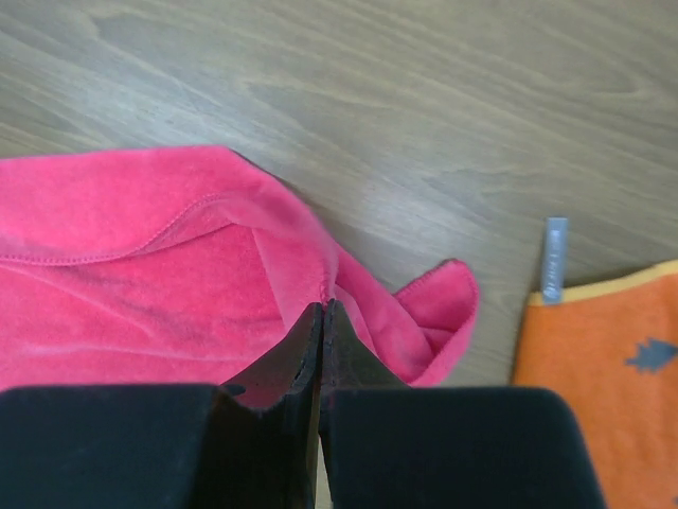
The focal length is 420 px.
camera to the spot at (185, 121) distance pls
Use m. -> 0.277 m
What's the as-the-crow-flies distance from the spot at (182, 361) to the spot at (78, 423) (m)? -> 0.282 m
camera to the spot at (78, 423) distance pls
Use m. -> 0.032 m
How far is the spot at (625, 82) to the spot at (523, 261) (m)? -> 0.133 m
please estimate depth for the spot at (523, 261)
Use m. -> 0.289 m
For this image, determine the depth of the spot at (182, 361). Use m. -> 0.293 m
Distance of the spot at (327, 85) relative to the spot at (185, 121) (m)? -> 0.097 m
